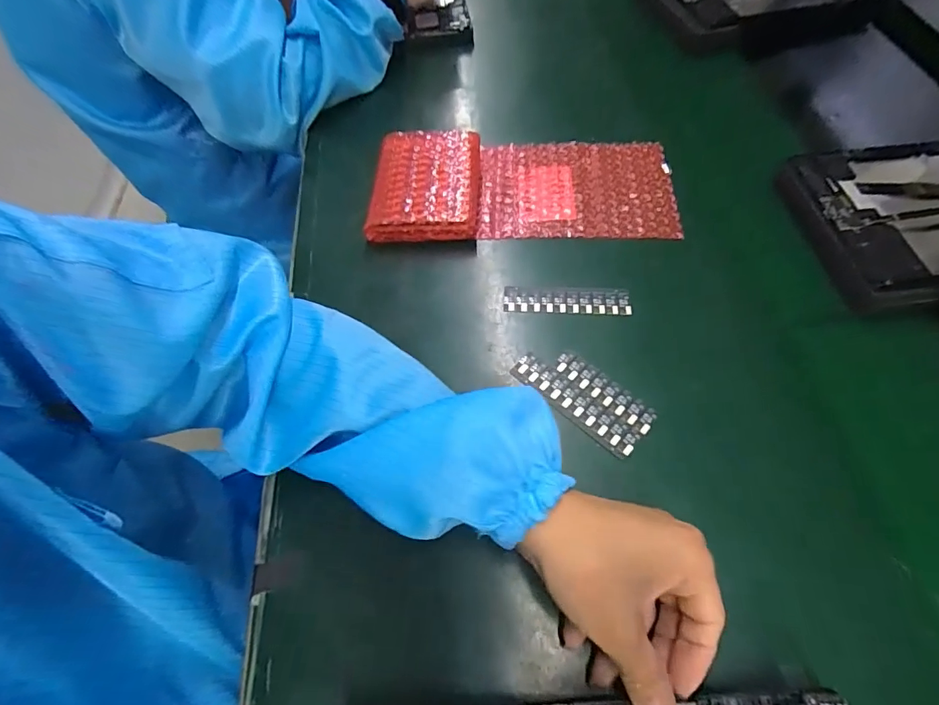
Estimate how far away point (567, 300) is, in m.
0.36
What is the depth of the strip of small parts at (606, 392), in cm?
33.0
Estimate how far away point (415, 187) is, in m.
0.41
